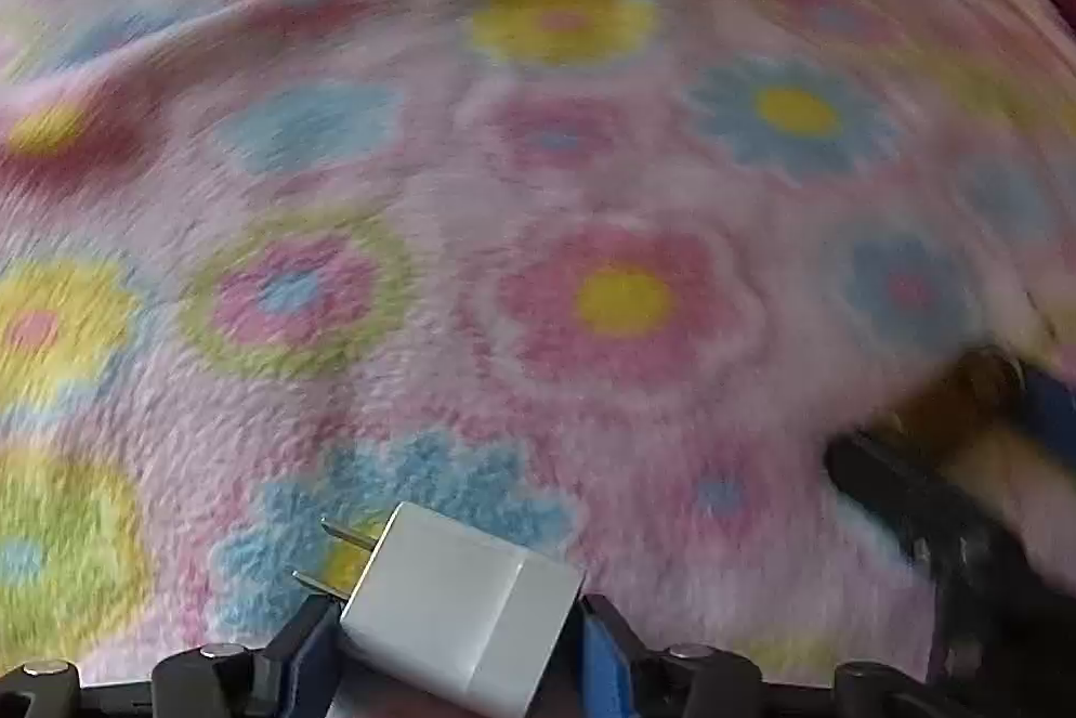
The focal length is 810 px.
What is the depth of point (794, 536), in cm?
16.2
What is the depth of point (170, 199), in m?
0.205
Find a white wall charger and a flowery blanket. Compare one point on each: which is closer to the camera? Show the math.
White wall charger: at (453, 608), depth ~ 13.5 cm
Flowery blanket: at (512, 128), depth ~ 20.9 cm
Compare the depths: 13.5 < 20.9
Closer to the camera: white wall charger
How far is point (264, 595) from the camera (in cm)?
15.9
